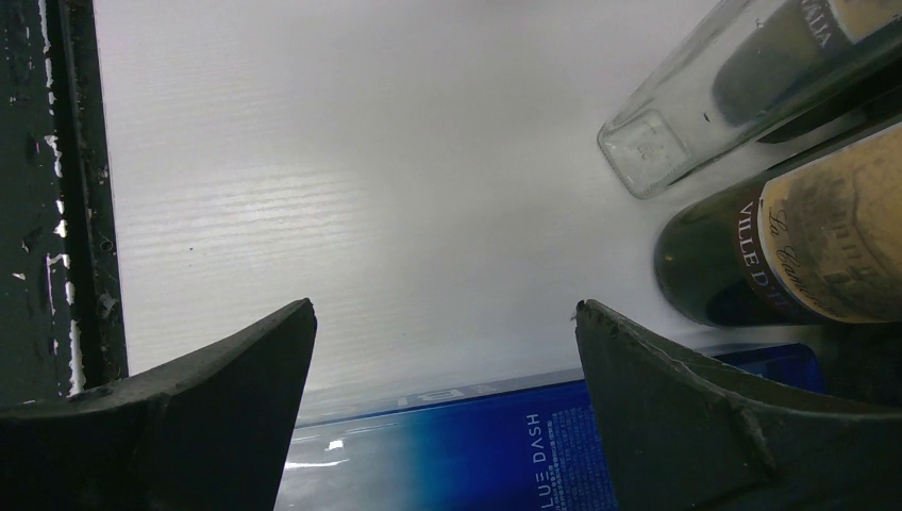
Q: How big is the gap between the gripper tips and the tan label at (831,204) in centimetres? Answer in a sentence.
A: I'd put it at 13.6cm.
Q: My fingers vs the wine bottle at (778,254): how far apart, left to right in centimetres? Answer in a sentence.
A: I'd say 13.1cm right.
Q: Distance the end effector must still advance to draw level with the wine bottle at (778,254) in centimetres? Tell me briefly.
A: Roughly 3.2cm.
